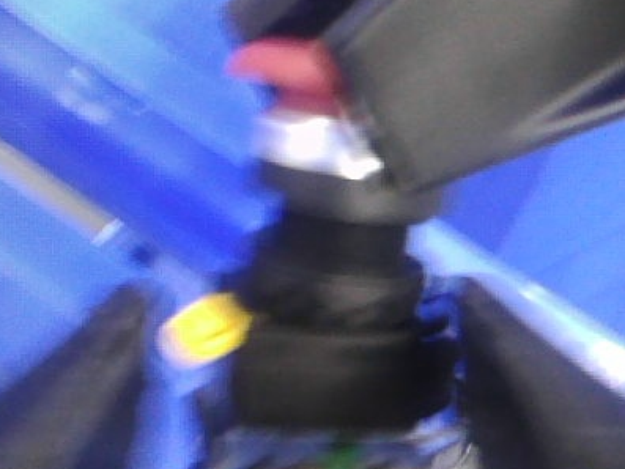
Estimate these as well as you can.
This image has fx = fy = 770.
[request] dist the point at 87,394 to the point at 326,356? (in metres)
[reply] 0.037 m
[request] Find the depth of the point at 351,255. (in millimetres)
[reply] 111 mm
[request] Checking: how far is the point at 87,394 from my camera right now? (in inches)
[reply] 3.2 in
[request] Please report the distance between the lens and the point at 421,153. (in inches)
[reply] 4.2 in
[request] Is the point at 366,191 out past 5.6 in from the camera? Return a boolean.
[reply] False
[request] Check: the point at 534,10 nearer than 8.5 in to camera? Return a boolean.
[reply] True
